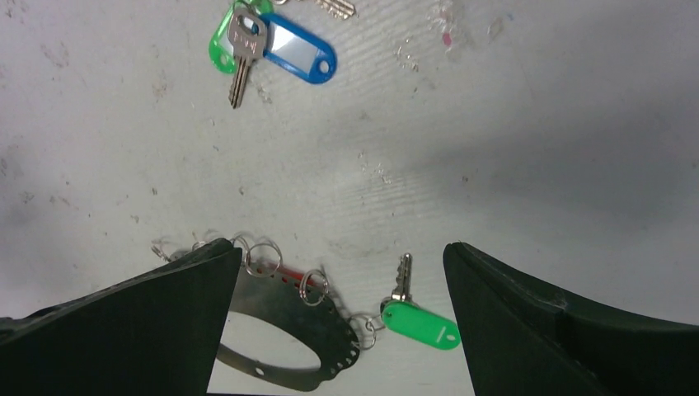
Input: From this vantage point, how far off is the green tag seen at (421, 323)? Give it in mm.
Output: 218 mm.
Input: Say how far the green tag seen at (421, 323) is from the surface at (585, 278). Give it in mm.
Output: 92 mm.
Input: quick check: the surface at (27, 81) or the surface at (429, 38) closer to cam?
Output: The surface at (429, 38).
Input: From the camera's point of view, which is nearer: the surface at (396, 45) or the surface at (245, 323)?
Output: The surface at (396, 45).
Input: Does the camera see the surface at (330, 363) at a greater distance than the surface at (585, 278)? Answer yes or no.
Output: Yes.
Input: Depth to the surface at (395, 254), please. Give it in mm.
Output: 209 mm.
